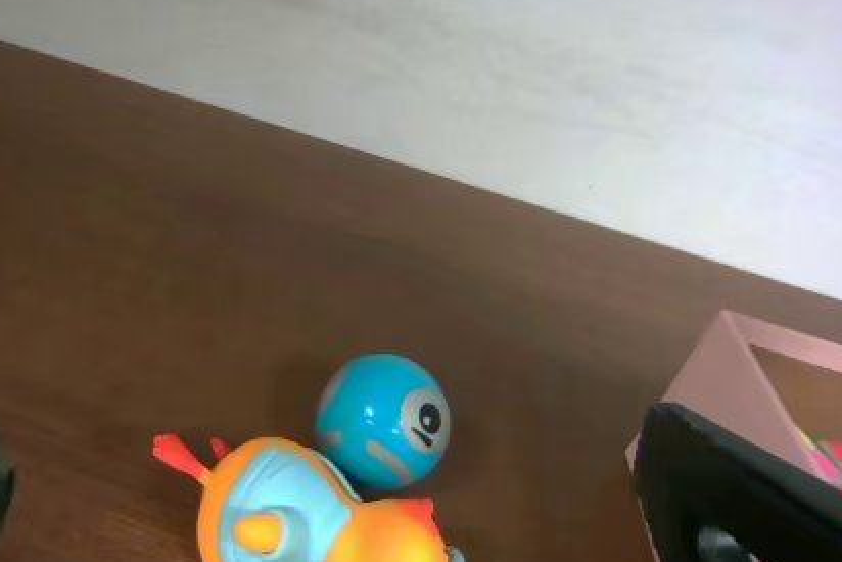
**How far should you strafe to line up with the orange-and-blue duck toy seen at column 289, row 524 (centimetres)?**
left by 1.3 cm

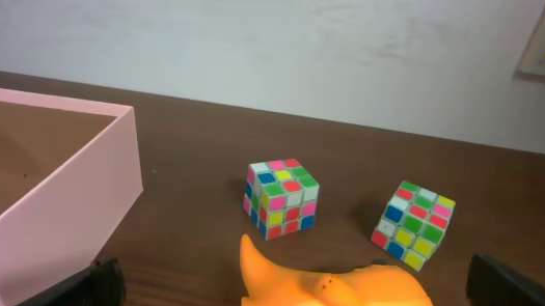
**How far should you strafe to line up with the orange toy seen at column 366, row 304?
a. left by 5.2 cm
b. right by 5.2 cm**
b.

